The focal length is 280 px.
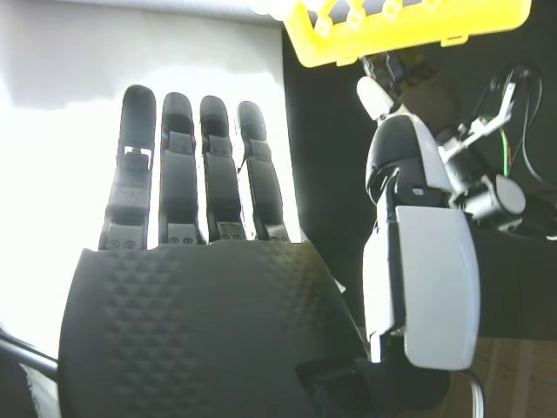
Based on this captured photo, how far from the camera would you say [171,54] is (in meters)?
0.419

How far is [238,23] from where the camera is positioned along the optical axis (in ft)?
1.627

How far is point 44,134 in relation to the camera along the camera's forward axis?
1.081ft

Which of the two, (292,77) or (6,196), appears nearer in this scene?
(6,196)

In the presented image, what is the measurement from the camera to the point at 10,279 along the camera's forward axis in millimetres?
326

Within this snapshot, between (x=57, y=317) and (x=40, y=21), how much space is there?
374mm

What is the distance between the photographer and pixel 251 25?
518mm

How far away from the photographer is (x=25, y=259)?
33.3 cm

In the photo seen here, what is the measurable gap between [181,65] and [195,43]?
49mm

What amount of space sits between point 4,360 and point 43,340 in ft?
0.188

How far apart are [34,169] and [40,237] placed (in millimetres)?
86

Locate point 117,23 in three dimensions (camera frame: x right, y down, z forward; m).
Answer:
(-0.225, -0.279, 0.365)

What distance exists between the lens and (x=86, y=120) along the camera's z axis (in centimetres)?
35.7

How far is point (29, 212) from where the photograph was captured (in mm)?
330

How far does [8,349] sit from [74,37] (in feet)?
1.344

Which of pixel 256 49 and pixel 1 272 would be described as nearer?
pixel 1 272

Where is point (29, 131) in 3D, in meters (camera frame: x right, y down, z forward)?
(-0.305, -0.114, 0.319)

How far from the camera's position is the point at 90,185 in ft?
1.214

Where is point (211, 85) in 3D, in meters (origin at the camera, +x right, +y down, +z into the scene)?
(-0.117, -0.238, 0.470)

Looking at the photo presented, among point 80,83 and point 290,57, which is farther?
point 290,57

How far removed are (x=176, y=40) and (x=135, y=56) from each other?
7.4 centimetres
